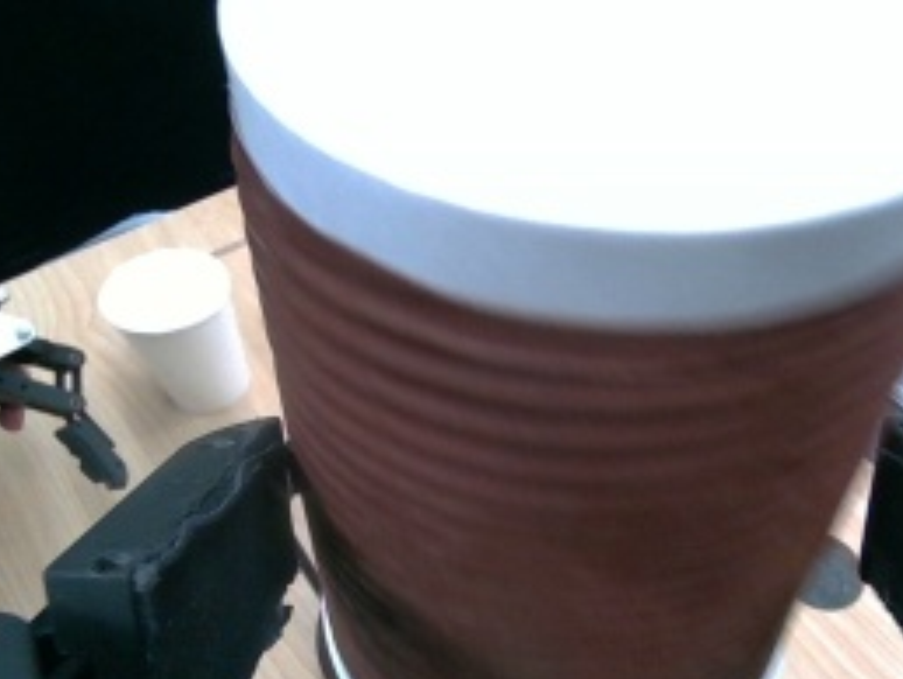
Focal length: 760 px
Question: Figure out the length of the white cup. In centimetres, please. Round it. Leave out the unit.
Answer: 11

Question: I'd like to know the width of the white cup. In centimetres, please. Round it. Leave out the unit.
Answer: 7

